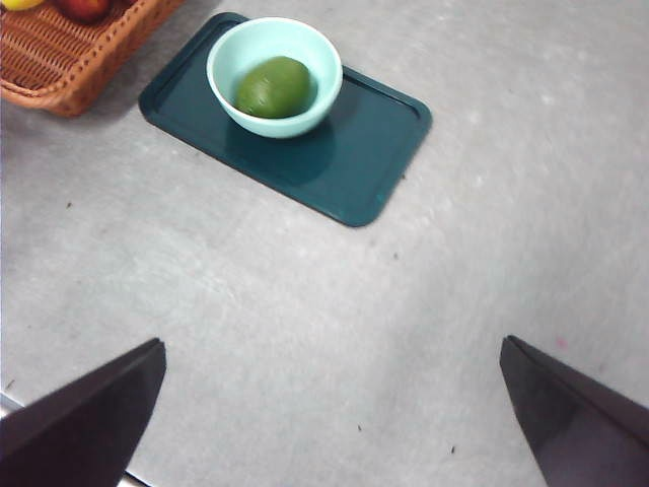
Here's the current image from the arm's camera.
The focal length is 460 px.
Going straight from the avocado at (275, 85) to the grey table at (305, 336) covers 22.3 centimeters.
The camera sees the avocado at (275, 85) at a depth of 41.0 centimeters.
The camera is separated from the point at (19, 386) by 35.6 centimeters.
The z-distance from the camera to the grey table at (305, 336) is 38.7 centimeters.
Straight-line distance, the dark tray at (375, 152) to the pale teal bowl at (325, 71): 9.1 centimeters.
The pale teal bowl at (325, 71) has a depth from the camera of 43.8 centimeters.
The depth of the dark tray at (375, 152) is 45.8 centimeters.
